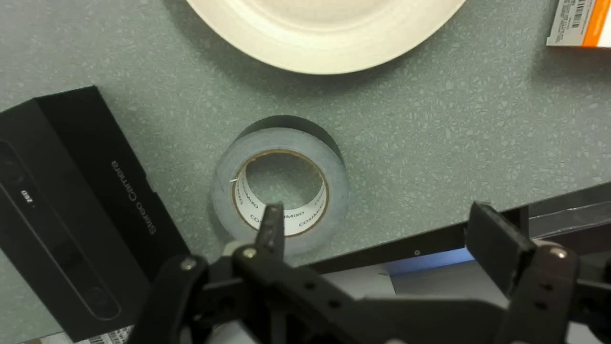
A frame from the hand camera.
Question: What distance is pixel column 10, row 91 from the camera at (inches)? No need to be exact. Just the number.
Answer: 13

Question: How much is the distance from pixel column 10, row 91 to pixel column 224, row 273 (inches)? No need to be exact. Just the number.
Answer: 13

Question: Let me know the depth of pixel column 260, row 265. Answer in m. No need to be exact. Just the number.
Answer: 0.11

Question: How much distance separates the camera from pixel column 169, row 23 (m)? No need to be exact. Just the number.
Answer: 0.30

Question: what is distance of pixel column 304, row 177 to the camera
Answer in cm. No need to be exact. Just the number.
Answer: 34

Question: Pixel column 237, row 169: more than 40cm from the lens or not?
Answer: No.

